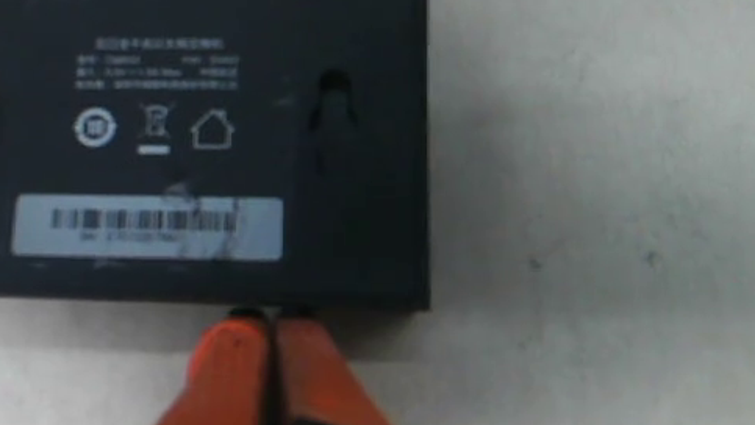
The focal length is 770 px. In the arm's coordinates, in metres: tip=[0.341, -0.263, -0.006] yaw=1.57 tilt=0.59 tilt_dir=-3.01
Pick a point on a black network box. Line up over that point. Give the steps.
Black network box: pixel (119, 133)
Going straight down, the gripper lands at: (280, 364)
Error right in the picture ~ -0.021 m
Error up in the picture ~ 0.032 m
Picture right, in the arm's axes = (cos(yaw), sin(yaw)) = (cos(1.57), sin(1.57)) = (0.001, 1.000)
Picture up, in the arm's axes = (-sin(yaw), cos(yaw)) = (-1.000, 0.001)
Move = error right * picture right + error up * picture up = -0.021 * (0.001, 1.000) + 0.032 * (-1.000, 0.001) = (-0.032, -0.021) m
Target = tip + move = (0.341, -0.263) + (-0.032, -0.021) = (0.309, -0.284) m
Length of the move = sqrt((-0.032)**2 + (-0.021)**2) = 0.038 m
Lined up before the move (within 0.02 m)? 0.038 >= 0.02, so no
